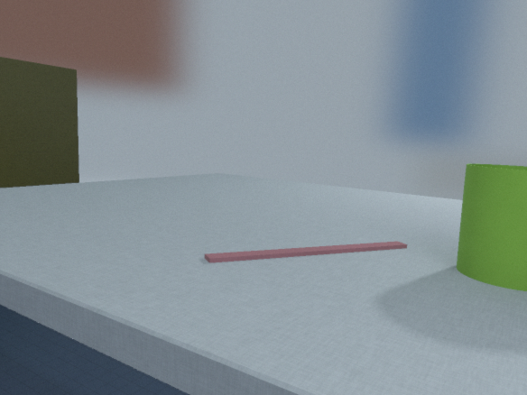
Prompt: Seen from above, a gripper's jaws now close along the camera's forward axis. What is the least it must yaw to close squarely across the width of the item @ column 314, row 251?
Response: 25 deg.

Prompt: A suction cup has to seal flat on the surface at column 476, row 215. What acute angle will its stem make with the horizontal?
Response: 2 deg.

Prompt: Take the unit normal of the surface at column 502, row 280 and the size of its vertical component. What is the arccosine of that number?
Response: 88 deg.

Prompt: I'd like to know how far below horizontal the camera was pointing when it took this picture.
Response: 8 deg.

